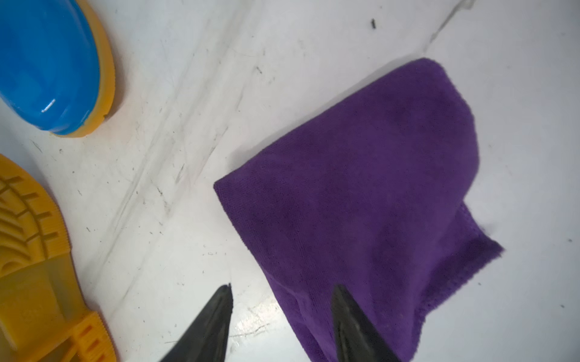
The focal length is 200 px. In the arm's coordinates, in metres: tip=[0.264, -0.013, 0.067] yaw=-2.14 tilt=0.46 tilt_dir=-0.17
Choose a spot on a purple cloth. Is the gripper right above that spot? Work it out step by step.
Purple cloth: pixel (345, 207)
Where the gripper would land: (298, 251)
Offset right in the picture ≈ 0.029 m
Offset up in the picture ≈ 0.034 m
Picture right, in the arm's axes = (cos(yaw), sin(yaw)) = (cos(-2.14), sin(-2.14)) = (-0.539, -0.842)
Picture up, in the arm's axes = (-sin(yaw), cos(yaw)) = (0.842, -0.539)
Move = offset right * picture right + offset up * picture up = 0.029 * (-0.539, -0.842) + 0.034 * (0.842, -0.539) = (0.013, -0.043) m
Goal = tip + move = (0.264, -0.013) + (0.013, -0.043) = (0.277, -0.056) m
Distance to move = sqrt(0.013^2 + (-0.043)^2) = 0.045 m
Lined up (within 0.02 m)? 0.045 >= 0.02, so no
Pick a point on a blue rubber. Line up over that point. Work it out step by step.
Blue rubber: pixel (49, 58)
Where the gripper would land: (298, 251)
Offset right in the picture ≈ -0.154 m
Offset up in the picture ≈ 0.120 m
Picture right, in the arm's axes = (cos(yaw), sin(yaw)) = (cos(-2.14), sin(-2.14)) = (-0.539, -0.842)
Picture up, in the arm's axes = (-sin(yaw), cos(yaw)) = (0.842, -0.539)
Move = offset right * picture right + offset up * picture up = -0.154 * (-0.539, -0.842) + 0.120 * (0.842, -0.539) = (0.184, 0.065) m
Goal = tip + move = (0.264, -0.013) + (0.184, 0.065) = (0.448, 0.052) m
Distance to move = sqrt(0.184^2 + 0.065^2) = 0.195 m
Lined up before moving (within 0.02 m)? 0.195 >= 0.02, so no
